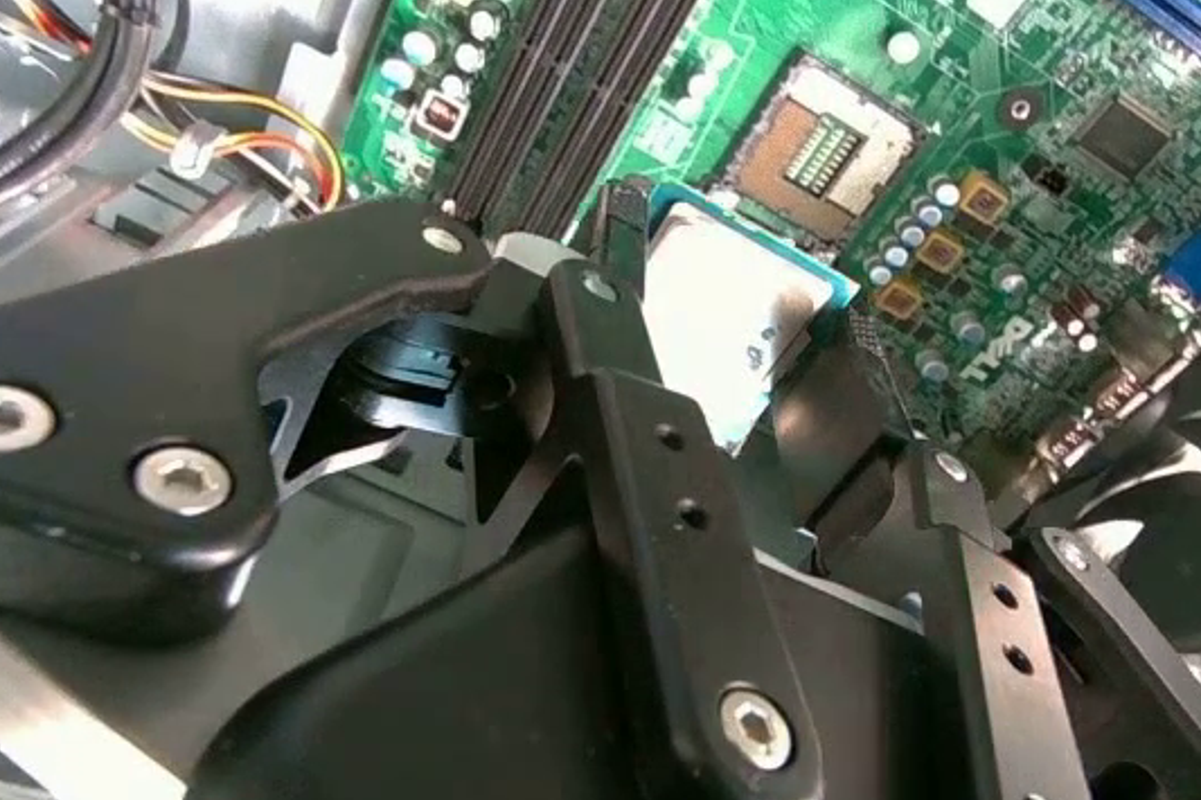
1. If rows were numbered upward starting from the bottom edge, which of the cpu or the open socket would be in a lower-numbered row?
The cpu.
2. When painting this scene from back to front, would the cpu be painted before the open socket?
No.
